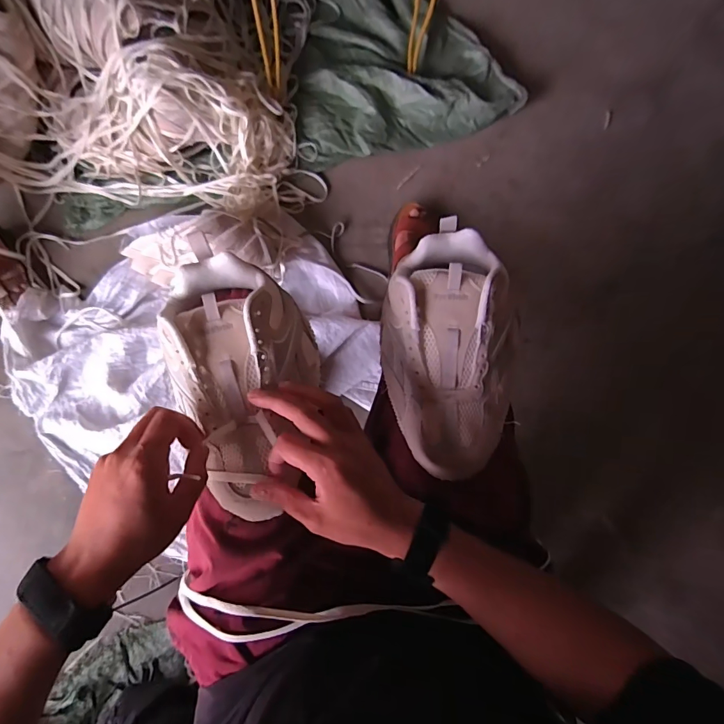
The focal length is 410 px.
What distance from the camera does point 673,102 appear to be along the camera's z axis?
1024 millimetres

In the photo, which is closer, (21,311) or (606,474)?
(21,311)

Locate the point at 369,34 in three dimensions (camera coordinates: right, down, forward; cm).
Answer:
(0.8, -75.1, 103.1)

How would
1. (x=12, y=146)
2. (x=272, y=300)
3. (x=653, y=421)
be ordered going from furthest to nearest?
(x=653, y=421) > (x=12, y=146) > (x=272, y=300)

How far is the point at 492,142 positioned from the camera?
1.04m

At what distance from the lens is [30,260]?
0.89 m

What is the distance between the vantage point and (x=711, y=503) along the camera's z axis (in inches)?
39.30

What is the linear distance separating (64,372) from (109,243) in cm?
32.2

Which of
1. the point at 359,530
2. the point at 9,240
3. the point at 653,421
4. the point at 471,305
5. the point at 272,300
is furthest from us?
the point at 653,421

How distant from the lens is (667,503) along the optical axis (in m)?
1.04

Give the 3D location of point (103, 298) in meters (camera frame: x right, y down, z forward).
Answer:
(-0.581, -0.138, 0.884)

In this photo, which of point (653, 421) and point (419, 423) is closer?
point (419, 423)

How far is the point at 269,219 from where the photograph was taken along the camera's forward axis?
3.027 feet

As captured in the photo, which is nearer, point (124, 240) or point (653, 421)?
point (124, 240)

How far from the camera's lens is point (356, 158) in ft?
3.25

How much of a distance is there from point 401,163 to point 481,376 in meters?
0.76

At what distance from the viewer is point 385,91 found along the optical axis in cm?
98.6

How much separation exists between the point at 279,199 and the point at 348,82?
0.963 ft

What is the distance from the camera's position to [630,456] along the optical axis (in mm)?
1093

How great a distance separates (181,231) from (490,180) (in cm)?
70.4

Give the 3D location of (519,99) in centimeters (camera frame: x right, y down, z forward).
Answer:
(34.0, -57.1, 99.9)

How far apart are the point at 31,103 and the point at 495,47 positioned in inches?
40.34

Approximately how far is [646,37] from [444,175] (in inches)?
22.62
